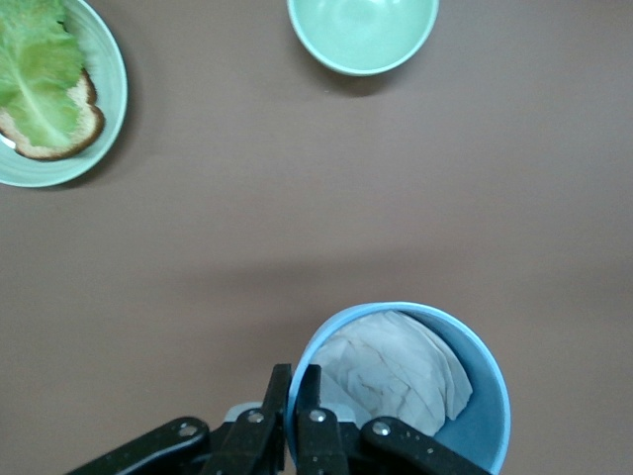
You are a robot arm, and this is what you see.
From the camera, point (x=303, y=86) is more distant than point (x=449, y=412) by 23 centimetres.
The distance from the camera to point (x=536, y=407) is 45 centimetres.
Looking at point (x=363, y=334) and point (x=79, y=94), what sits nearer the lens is point (x=363, y=334).
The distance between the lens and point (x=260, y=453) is 10 centimetres.
